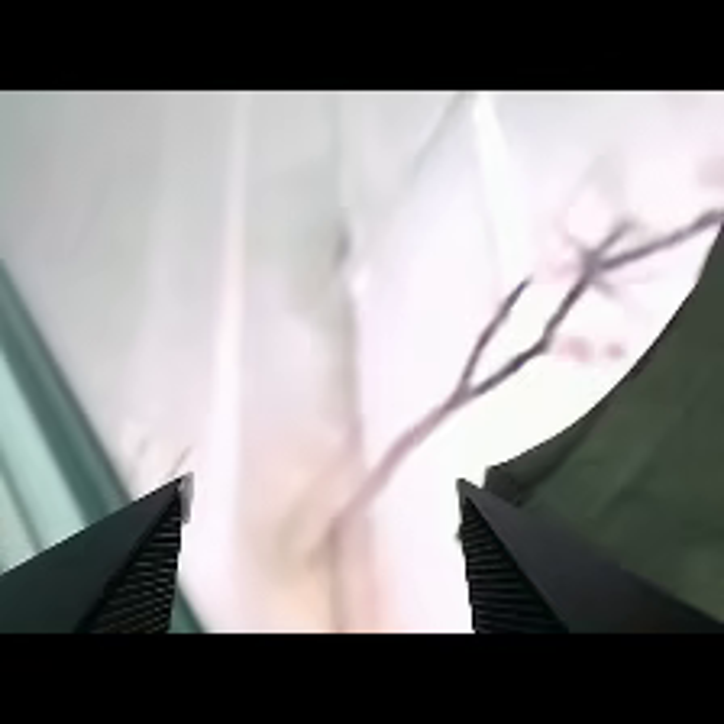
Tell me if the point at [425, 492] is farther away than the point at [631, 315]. Yes
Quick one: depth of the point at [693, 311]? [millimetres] 287 millimetres
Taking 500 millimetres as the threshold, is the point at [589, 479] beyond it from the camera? No
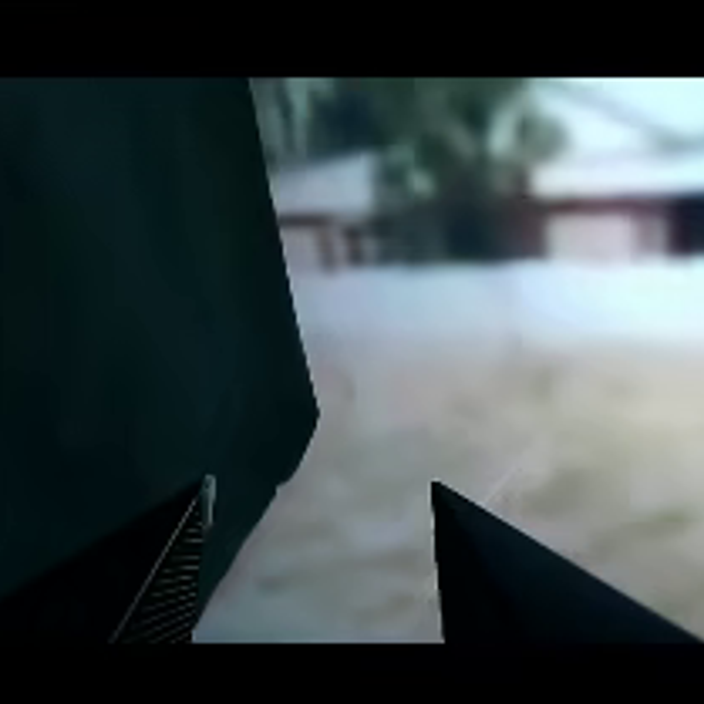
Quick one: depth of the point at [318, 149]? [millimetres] 293 millimetres
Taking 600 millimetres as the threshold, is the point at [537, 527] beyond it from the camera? No
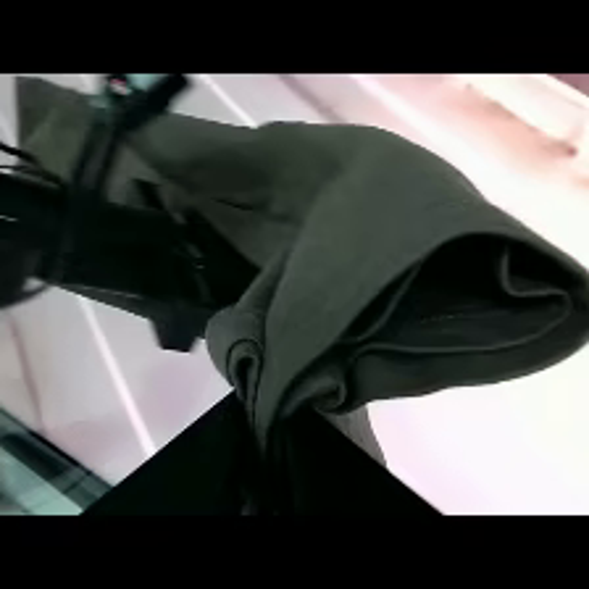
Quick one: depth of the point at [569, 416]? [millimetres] 398 millimetres
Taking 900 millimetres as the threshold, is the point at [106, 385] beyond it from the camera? No
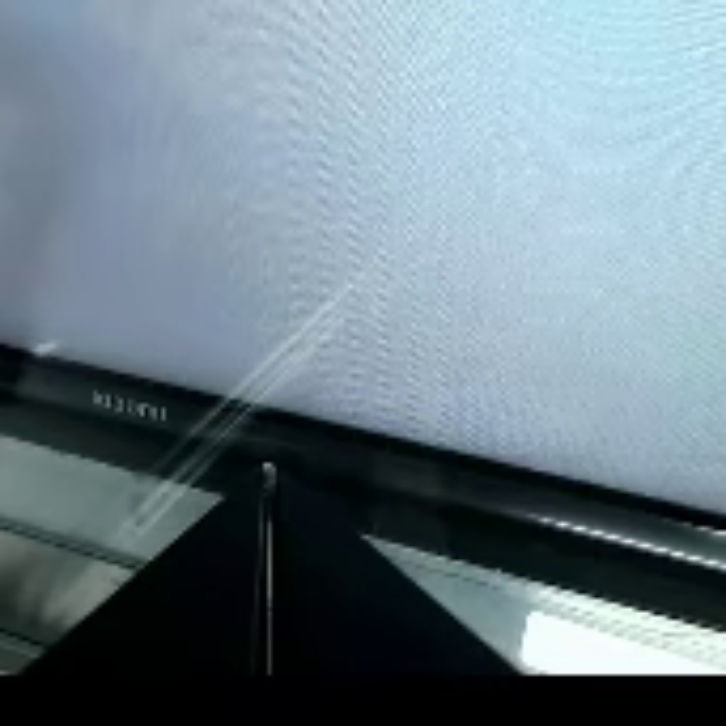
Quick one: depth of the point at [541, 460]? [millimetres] 317 millimetres
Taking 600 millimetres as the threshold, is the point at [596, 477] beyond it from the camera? No
